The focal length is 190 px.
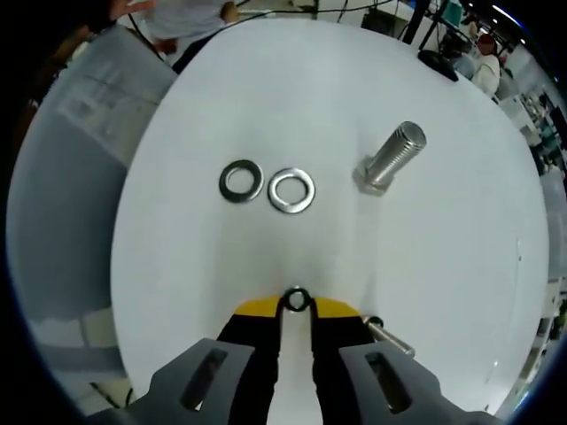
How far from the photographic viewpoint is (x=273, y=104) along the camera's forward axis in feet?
0.518

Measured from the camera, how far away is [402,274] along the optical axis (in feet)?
0.404

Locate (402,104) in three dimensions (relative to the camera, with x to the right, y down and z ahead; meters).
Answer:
(0.133, -0.132, 0.163)

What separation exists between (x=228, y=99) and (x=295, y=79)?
0.077 meters

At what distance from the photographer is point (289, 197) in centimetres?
13.6

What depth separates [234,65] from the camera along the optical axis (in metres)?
0.178

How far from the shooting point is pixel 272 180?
0.454ft

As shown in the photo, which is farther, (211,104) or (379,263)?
(211,104)

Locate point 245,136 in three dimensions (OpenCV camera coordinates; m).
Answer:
(-0.038, -0.069, 0.149)

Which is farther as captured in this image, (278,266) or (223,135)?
(223,135)

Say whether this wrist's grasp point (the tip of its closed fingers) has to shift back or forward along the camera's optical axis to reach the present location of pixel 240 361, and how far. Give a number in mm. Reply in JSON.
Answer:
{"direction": "back", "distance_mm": 77}

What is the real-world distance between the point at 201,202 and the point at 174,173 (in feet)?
0.144

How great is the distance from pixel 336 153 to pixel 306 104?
0.201 ft

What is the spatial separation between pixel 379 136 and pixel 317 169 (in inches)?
2.89

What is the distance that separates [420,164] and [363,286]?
12.7cm

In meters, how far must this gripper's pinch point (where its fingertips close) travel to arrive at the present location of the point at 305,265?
0.029

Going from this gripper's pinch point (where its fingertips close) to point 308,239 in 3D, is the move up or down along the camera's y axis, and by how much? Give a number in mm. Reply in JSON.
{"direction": "up", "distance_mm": 46}

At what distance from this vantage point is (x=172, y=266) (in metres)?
0.125

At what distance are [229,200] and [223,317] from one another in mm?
88

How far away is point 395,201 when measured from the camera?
13.6cm

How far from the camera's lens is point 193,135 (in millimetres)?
151

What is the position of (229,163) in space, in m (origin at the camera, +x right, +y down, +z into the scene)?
(-0.049, -0.043, 0.143)

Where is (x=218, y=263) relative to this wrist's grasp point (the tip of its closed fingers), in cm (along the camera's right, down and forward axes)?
(-5.5, -2.8, 0.0)

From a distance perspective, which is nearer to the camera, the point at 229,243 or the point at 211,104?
the point at 229,243

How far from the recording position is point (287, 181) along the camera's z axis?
139 mm
